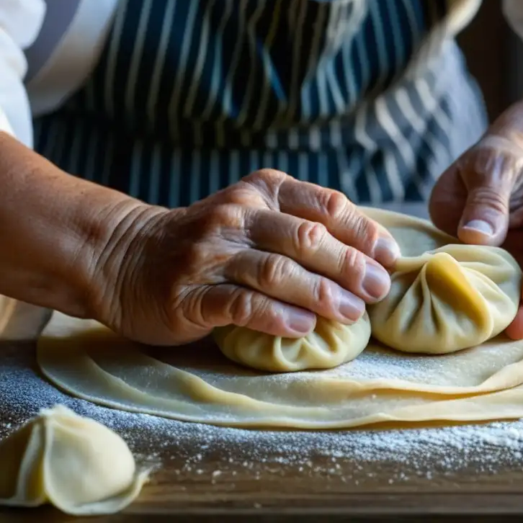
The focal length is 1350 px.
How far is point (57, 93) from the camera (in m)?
0.913
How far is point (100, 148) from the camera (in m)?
0.962
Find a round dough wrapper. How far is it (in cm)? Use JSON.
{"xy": [356, 381], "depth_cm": 69.2}
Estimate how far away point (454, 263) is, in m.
0.740
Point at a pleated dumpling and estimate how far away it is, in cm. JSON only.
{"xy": [295, 350], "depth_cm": 70.8}
